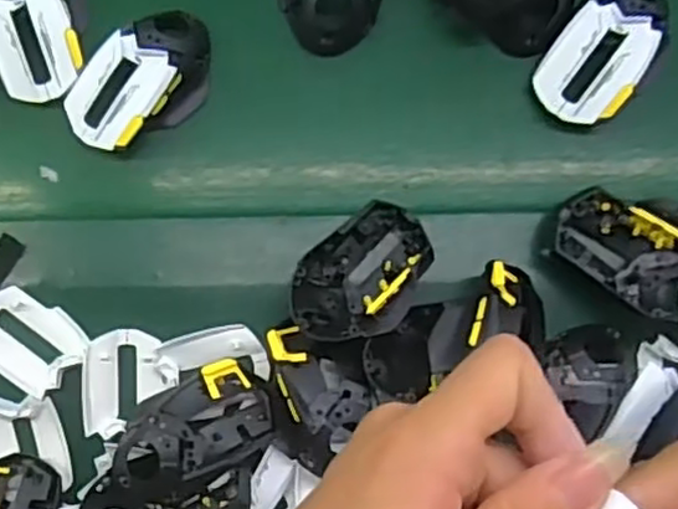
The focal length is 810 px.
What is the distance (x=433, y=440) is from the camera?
221 mm

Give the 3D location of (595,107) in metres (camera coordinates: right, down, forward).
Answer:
(0.174, -0.099, 0.618)

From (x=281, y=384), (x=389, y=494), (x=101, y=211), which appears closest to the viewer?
(x=389, y=494)

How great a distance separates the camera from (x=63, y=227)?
0.585 metres

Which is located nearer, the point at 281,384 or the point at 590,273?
the point at 281,384

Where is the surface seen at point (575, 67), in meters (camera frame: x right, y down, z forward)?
(0.159, -0.125, 0.616)

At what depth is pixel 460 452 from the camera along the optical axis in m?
0.222

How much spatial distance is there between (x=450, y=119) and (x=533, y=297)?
0.477ft

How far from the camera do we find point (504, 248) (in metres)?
0.610

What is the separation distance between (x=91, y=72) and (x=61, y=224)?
0.359ft

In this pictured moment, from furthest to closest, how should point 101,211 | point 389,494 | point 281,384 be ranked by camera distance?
point 101,211
point 281,384
point 389,494

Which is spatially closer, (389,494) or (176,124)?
(389,494)

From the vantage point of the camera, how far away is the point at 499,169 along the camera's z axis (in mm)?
626

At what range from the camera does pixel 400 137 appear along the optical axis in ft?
2.068

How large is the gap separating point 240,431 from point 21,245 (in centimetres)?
20.9

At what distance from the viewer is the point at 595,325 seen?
0.593m

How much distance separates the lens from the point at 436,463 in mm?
219

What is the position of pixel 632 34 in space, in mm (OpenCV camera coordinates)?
(195, -145, 614)

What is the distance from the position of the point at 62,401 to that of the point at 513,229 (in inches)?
13.70

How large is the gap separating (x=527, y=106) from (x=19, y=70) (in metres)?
0.367

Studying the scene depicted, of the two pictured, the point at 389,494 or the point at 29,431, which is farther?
the point at 29,431

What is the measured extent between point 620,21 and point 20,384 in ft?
1.589

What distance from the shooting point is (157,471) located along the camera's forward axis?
50.5cm
